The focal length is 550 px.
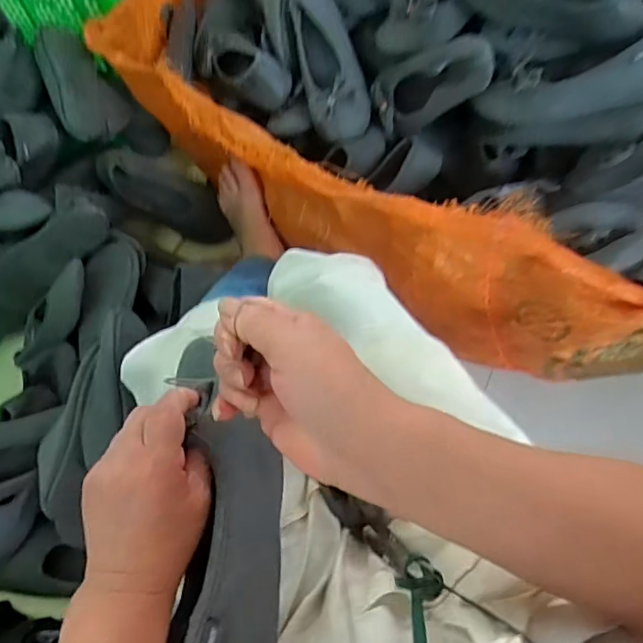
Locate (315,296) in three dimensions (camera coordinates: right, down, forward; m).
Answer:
(-0.005, -0.023, 0.507)

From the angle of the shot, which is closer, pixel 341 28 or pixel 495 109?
pixel 495 109

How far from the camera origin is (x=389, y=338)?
498mm

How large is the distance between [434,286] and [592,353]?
0.22 m

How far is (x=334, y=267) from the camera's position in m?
0.55

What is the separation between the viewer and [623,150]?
0.73 m

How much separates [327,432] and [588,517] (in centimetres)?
13.7

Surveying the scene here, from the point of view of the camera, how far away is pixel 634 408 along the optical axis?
39.32 inches

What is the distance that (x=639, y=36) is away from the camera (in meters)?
0.68

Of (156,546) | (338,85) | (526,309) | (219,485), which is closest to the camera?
(156,546)

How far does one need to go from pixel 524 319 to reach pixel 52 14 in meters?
0.99

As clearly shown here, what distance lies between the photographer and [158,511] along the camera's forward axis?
1.080 ft

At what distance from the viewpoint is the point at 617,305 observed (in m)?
0.64

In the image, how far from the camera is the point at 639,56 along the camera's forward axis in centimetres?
67.4

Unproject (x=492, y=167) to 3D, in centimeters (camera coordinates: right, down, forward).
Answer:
(25.4, -22.9, 81.9)

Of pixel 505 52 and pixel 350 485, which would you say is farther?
pixel 505 52

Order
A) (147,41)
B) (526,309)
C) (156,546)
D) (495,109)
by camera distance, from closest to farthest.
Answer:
(156,546) → (526,309) → (495,109) → (147,41)

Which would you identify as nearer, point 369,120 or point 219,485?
point 219,485

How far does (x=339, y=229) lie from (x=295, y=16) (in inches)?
14.34

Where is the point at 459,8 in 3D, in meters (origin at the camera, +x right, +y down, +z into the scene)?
(0.195, -0.444, 0.783)

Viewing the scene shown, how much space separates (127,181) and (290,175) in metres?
0.34

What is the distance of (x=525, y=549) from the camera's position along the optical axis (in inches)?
11.18

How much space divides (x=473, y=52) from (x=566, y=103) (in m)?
0.14
